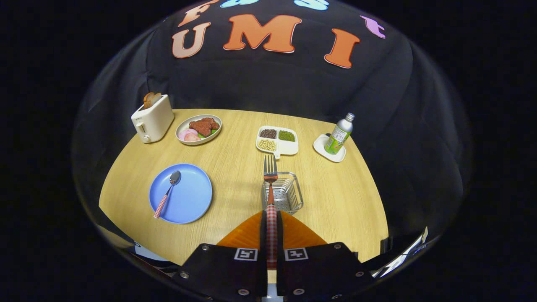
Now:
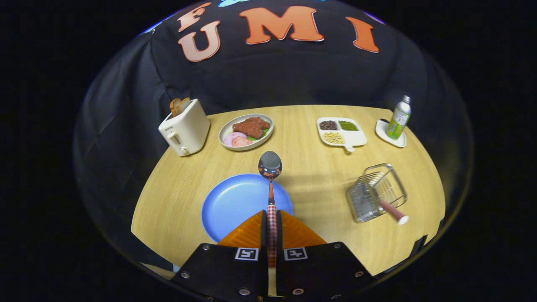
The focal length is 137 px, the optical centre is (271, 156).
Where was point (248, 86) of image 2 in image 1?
[215, 87]
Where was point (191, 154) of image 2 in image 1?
[152, 142]
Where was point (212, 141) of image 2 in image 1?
[170, 134]
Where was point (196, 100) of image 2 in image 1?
[166, 96]
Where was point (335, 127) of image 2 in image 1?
[274, 136]
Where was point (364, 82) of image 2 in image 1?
[324, 98]
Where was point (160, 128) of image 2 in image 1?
[132, 117]
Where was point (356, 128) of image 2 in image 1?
[294, 139]
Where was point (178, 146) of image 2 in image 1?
[143, 134]
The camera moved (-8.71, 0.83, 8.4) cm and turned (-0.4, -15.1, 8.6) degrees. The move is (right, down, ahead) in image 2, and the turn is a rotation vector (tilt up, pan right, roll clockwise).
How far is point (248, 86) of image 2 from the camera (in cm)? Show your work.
In image 1: (215, 87)
Lens distortion: too large to triangulate
Depth by eye ~ 64.1 cm
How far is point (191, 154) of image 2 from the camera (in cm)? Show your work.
In image 1: (152, 142)
Lens distortion: too large to triangulate
Depth by eye ~ 46.5 cm
